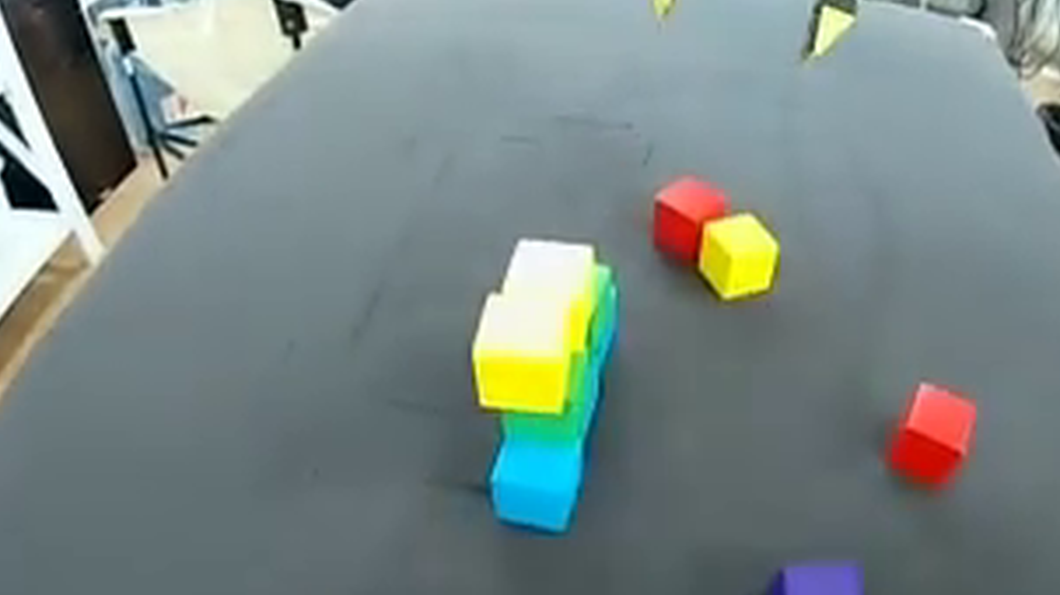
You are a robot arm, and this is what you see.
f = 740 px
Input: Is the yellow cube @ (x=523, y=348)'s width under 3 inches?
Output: yes
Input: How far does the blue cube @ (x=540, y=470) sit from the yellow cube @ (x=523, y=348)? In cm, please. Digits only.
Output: 6.0
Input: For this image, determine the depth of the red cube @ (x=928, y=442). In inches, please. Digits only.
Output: 11.7
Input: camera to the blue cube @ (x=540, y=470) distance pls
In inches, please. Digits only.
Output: 11.2
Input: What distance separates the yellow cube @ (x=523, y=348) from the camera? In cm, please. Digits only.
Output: 24.8
